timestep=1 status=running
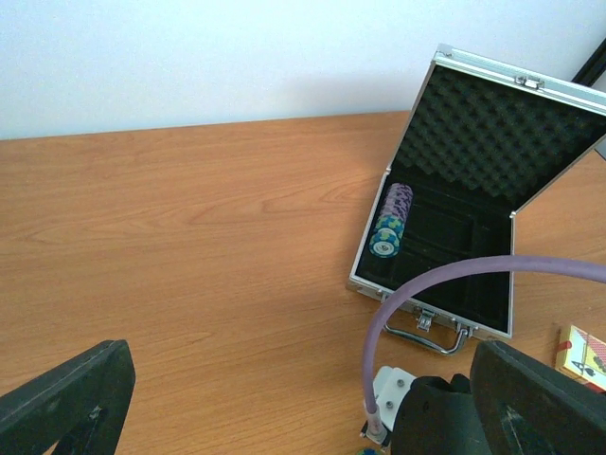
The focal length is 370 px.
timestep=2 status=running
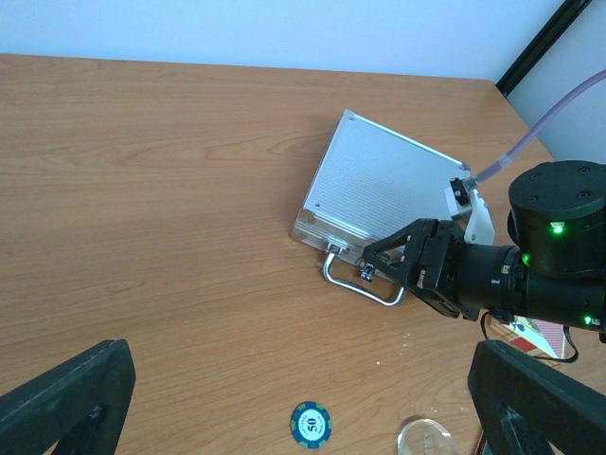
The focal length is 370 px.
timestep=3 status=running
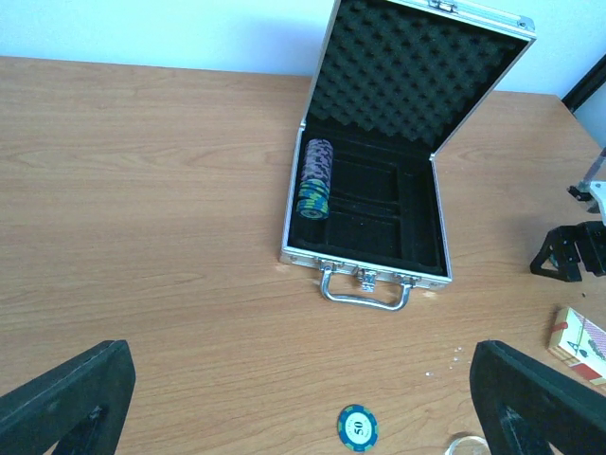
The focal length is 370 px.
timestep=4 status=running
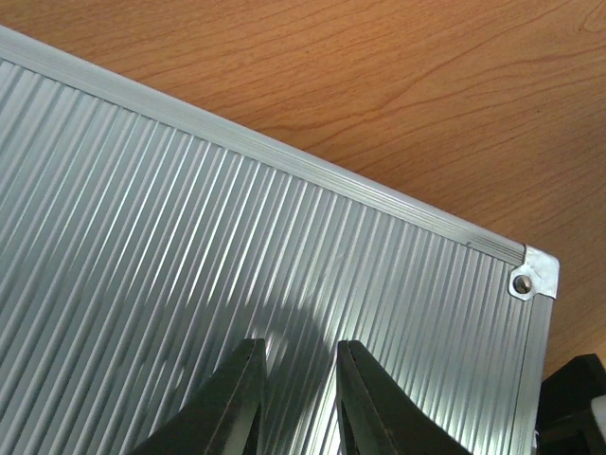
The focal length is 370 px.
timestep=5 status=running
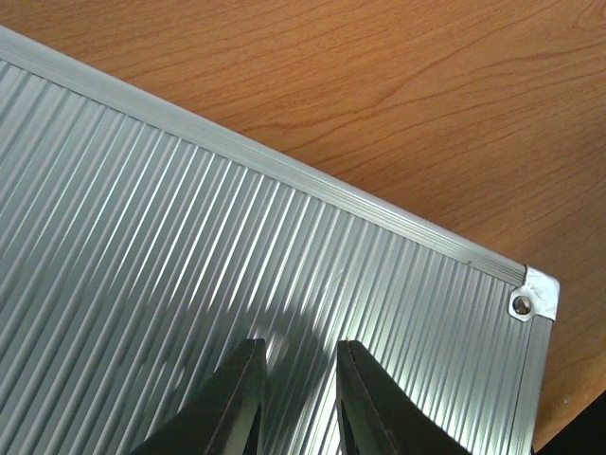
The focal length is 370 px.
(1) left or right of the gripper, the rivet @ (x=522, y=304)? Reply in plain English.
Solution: The lateral correction needed for the rivet @ (x=522, y=304) is to the right.
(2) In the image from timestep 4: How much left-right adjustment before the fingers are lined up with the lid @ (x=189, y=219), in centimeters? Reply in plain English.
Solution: Centering the tool tip on the lid @ (x=189, y=219) calls for a sideways translation of 3.3 cm to the left.
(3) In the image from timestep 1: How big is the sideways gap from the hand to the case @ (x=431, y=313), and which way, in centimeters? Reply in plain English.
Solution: In the left-right direction, the case @ (x=431, y=313) is displaced from the claw by 15.7 cm to the right.
